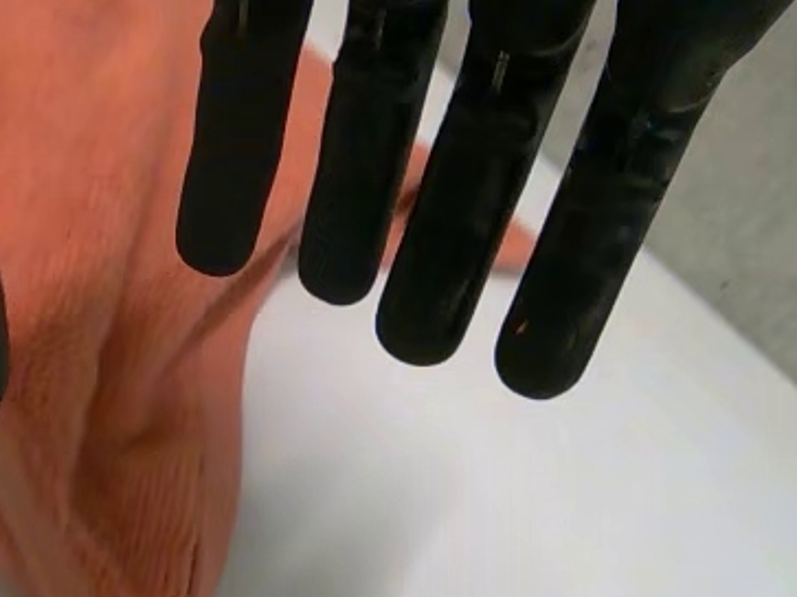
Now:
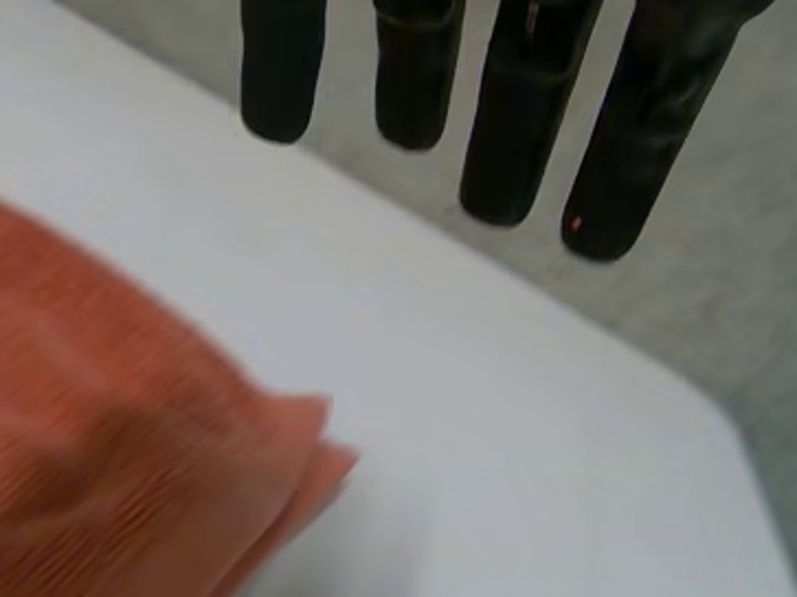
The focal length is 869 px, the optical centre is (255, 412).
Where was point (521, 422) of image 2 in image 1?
[783, 485]
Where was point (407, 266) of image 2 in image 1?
[658, 318]
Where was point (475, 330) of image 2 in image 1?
[728, 387]
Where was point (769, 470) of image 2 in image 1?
out of view
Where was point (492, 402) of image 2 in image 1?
[754, 463]
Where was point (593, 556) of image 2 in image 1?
out of view
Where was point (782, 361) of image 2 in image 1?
out of view
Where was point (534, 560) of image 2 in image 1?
out of view
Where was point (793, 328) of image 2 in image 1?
out of view
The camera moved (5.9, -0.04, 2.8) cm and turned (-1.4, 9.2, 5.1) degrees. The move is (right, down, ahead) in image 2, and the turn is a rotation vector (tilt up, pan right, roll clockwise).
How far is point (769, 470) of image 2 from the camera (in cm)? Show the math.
In image 1: out of view, so can't triangulate
Depth ≈ 61.7 cm
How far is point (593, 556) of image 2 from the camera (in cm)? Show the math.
In image 1: out of view, so can't triangulate
Depth ≈ 37.5 cm
